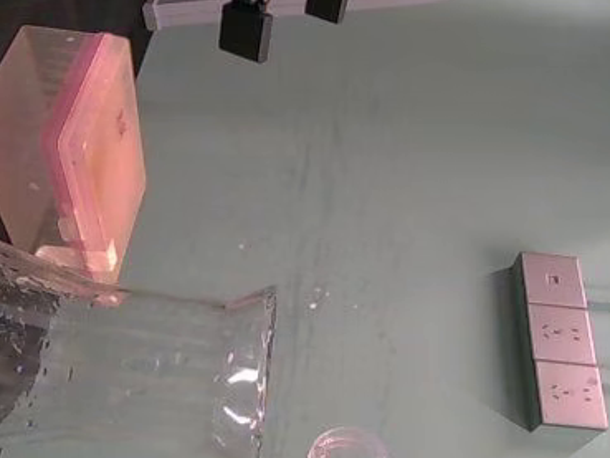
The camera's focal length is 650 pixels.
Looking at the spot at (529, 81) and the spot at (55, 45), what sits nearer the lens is the spot at (55, 45).
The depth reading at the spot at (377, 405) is 792 mm.
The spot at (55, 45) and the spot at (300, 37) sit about 885 mm from each other.
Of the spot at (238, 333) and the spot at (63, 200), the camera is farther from the spot at (63, 200).
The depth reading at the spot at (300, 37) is 1176 mm.
